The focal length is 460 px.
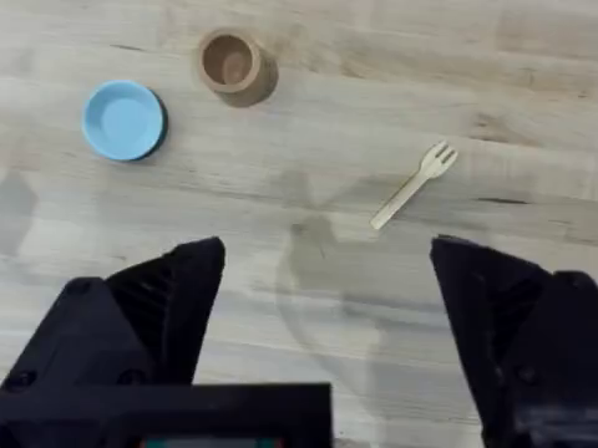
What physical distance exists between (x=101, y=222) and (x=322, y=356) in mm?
261

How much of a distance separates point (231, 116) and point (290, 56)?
0.277 ft

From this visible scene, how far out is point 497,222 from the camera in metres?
0.449

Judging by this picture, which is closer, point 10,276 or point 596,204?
point 596,204

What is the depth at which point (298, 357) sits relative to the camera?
1.532 ft

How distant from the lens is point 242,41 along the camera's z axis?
1.318ft

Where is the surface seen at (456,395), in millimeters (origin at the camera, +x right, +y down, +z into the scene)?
(161, 175, 460)

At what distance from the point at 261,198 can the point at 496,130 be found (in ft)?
0.808

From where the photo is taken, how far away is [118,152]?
0.461m

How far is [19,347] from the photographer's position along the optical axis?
0.481 m

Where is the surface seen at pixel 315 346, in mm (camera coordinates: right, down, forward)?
(17, 125, 466)

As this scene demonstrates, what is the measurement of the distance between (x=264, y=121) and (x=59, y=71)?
0.694 feet

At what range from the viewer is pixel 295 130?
1.499 feet

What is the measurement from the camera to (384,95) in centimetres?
45.0

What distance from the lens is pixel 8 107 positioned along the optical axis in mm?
472

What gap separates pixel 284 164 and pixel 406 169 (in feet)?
0.403

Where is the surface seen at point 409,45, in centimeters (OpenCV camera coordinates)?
(11.0, -17.9, 44.7)

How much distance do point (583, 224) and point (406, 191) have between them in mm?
182

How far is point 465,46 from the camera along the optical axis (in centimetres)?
44.4
